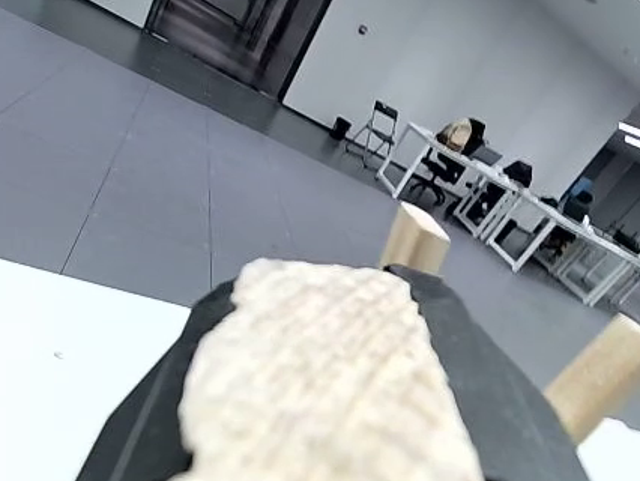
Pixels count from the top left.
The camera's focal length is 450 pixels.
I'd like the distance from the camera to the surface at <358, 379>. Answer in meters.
0.068 meters.
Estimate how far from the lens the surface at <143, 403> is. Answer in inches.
2.8 inches.
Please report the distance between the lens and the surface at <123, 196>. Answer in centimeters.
206.9 centimeters.
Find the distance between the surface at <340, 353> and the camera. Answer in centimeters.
7.1 centimeters.
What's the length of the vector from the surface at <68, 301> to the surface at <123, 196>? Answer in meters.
1.833 meters.
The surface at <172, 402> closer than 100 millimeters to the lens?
Yes.
